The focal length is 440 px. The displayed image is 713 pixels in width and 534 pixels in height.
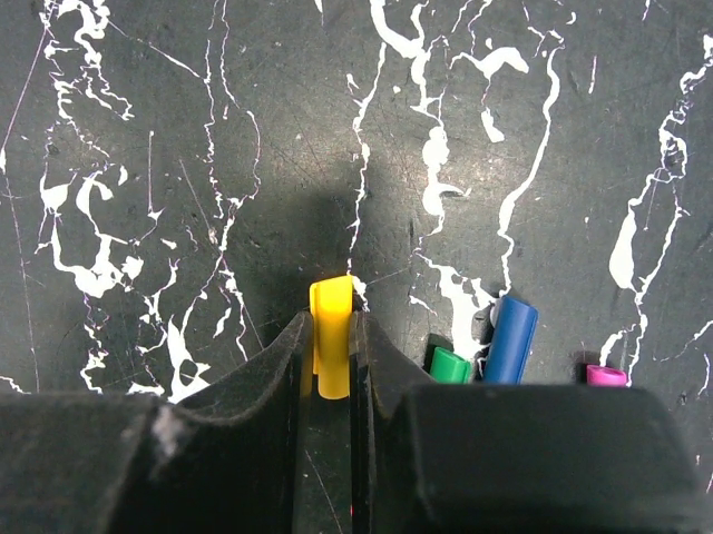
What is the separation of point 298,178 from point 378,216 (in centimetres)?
2.9

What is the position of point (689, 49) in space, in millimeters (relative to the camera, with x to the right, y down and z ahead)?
(106, -71, 139)

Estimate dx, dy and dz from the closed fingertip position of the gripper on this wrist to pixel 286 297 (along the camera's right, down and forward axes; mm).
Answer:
(-16, -8, 2)

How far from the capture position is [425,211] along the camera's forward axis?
0.482ft

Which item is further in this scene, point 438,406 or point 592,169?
point 592,169

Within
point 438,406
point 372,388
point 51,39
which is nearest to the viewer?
point 438,406

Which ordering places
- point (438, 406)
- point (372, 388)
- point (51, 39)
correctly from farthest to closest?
point (51, 39)
point (372, 388)
point (438, 406)

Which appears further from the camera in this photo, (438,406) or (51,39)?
(51,39)

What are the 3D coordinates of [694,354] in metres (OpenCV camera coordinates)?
(0.122, 0.030, 0.157)

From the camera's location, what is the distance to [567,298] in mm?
153

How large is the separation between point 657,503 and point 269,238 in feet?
0.431

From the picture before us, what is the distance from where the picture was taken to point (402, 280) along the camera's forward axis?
0.151m

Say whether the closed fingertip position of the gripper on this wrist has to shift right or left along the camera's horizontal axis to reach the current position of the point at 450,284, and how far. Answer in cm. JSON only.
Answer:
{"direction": "right", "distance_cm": 4.0}

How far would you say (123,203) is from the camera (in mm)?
145

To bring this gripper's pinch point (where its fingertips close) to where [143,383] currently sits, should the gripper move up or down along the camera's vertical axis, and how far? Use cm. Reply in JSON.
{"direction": "down", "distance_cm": 2.4}

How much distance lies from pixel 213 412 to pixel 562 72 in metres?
0.149

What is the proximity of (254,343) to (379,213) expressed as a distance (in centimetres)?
6.3

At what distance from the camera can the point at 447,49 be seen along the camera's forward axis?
138 millimetres

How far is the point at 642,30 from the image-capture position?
138 millimetres

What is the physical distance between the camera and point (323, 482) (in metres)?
0.164

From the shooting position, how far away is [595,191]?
146mm

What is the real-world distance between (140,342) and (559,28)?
0.572 feet

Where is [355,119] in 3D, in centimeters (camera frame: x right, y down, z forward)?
(0.0, -4.9, 14.2)

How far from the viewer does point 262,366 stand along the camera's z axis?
0.093 metres

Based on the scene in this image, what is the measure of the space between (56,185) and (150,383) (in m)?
0.075

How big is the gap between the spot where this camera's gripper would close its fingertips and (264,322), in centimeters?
2.4

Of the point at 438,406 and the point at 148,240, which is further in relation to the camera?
the point at 148,240
